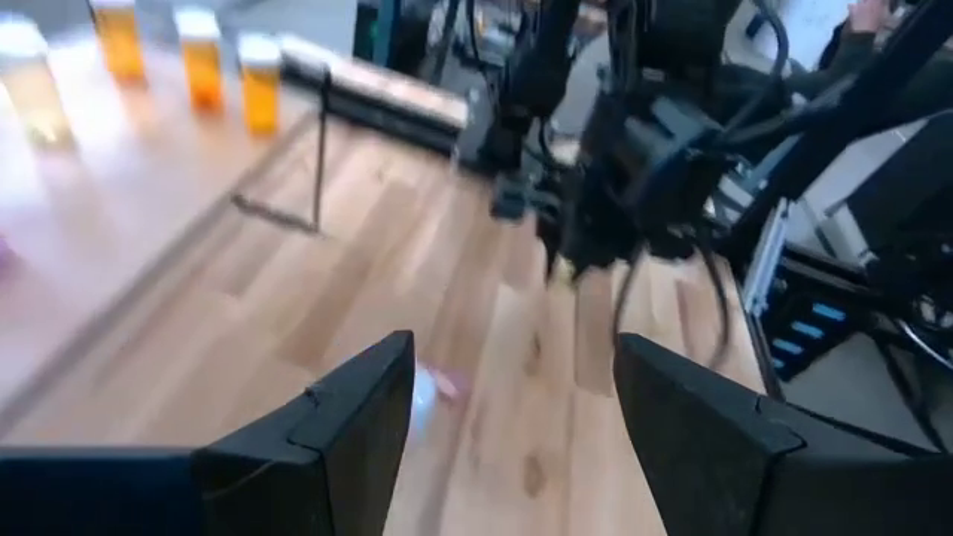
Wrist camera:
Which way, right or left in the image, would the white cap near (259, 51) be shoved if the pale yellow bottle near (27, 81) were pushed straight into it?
Right.

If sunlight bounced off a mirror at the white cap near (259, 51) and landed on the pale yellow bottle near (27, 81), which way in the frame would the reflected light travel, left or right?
Left.

